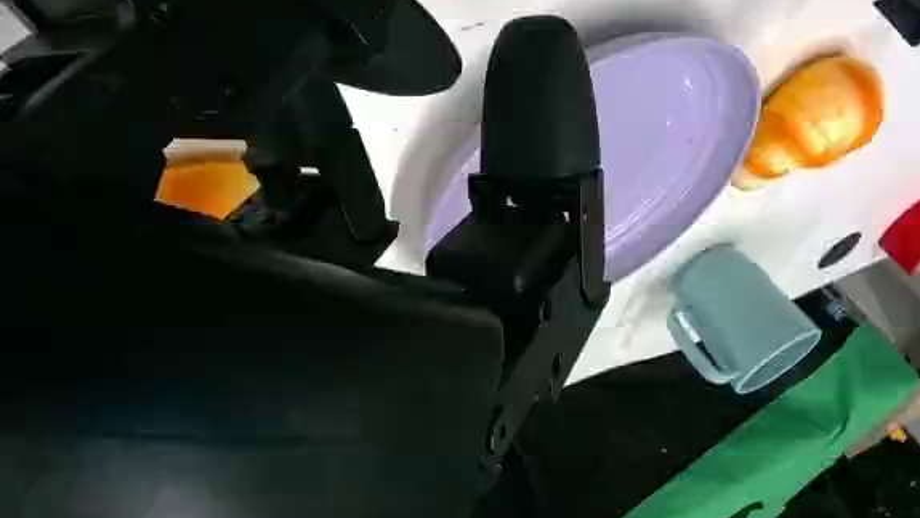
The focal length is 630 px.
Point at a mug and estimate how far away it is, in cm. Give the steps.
Pixel: (757, 334)
Edges: (681, 270), (781, 374)
Size in pixels = √((781 − 681)² + (374 − 270)²) = 144 px
True size ≈ 11.0 cm
Depth = focal length × true size ÷ size in pixels = 630 × 11.0 ÷ 144 = 48.1 cm
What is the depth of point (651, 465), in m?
0.840
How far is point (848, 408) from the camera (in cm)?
99.8
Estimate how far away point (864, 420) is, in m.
1.027
